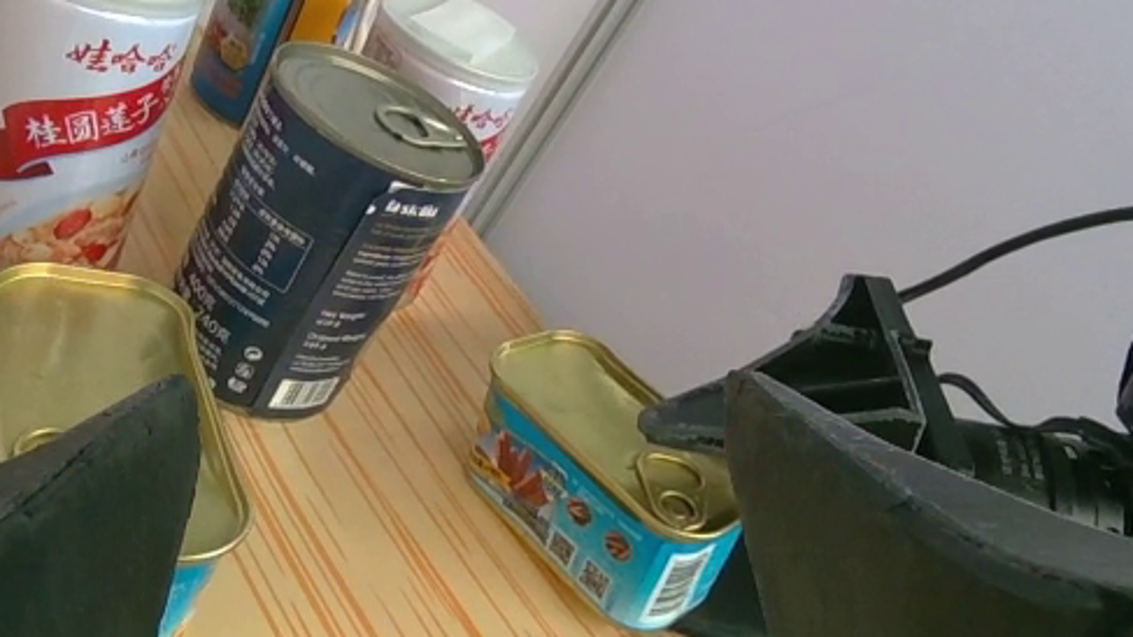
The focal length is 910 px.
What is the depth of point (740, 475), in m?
0.140
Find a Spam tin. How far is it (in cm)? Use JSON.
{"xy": [633, 517], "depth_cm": 27.5}
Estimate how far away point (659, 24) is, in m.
0.926
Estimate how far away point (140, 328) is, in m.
0.252
